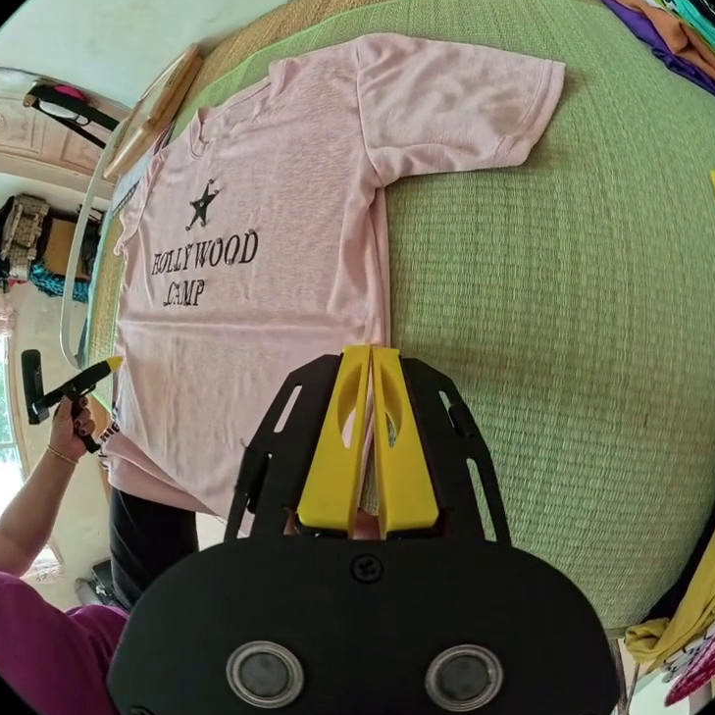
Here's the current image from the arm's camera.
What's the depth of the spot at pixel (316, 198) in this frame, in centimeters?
20.7 cm
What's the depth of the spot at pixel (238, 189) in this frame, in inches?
10.0 in
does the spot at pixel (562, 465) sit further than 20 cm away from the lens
no
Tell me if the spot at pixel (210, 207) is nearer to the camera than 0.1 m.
no
